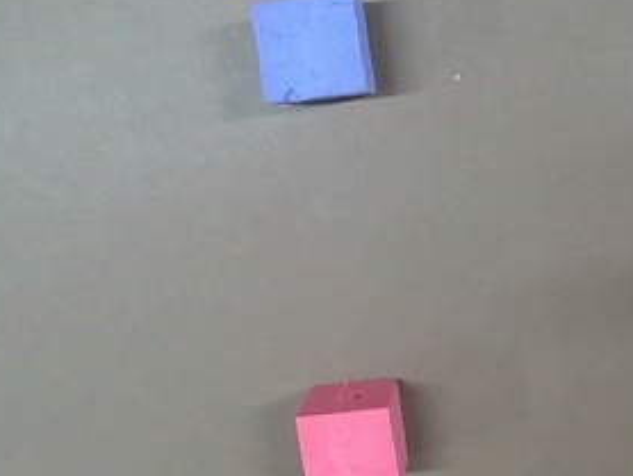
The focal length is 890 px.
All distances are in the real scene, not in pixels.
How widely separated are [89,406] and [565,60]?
1.321ft

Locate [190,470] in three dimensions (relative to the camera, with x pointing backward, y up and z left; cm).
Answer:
(-63.9, -16.4, 8.7)

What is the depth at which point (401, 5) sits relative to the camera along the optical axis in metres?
0.566

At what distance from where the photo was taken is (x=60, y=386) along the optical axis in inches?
25.38

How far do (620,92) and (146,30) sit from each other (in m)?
0.310

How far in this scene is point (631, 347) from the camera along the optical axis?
574 mm

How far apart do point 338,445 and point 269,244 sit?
0.141m

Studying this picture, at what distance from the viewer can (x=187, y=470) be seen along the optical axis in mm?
639

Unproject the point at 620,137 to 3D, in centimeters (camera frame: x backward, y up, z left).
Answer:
(-55.5, 6.6, -19.8)

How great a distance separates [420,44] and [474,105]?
53mm

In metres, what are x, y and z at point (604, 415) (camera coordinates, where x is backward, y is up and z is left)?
(-0.584, -0.122, -0.198)

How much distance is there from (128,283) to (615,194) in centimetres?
33.4

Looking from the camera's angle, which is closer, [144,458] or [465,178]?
[465,178]

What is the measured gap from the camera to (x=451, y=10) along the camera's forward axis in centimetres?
56.1

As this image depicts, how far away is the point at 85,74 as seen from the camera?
60.7 cm

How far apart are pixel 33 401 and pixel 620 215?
426 millimetres

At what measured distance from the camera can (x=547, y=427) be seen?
592 mm

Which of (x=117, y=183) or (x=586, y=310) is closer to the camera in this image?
(x=586, y=310)

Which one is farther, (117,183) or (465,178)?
(117,183)

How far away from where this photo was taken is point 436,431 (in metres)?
0.606

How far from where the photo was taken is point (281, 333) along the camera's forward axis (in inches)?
24.13
